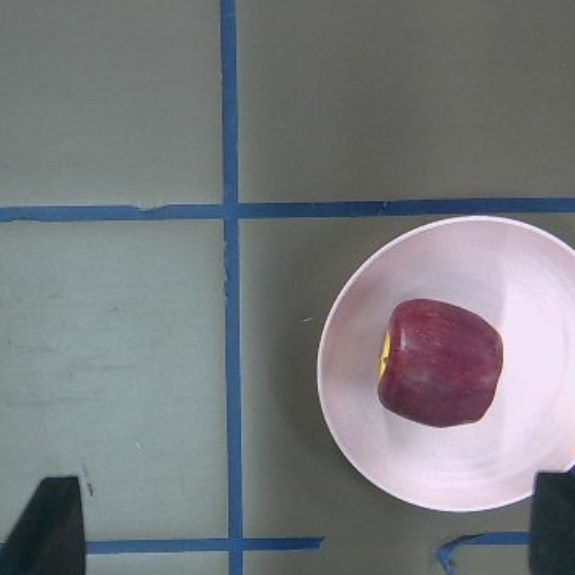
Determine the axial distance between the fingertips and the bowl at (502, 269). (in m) 0.343 m along the approach axis.
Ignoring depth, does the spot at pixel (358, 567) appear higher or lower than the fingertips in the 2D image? In the 2D image, the spot at pixel (358, 567) appears lower than the fingertips.
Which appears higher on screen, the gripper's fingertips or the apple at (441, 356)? The apple at (441, 356) is higher in the photo.
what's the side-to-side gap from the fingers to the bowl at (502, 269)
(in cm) 14.6 cm right, roughly.
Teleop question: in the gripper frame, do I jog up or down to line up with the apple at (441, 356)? Move the gripper down.
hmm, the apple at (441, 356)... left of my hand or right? Right, that's it.
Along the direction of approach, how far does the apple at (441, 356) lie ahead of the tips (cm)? 27.2 cm from the fingertips.
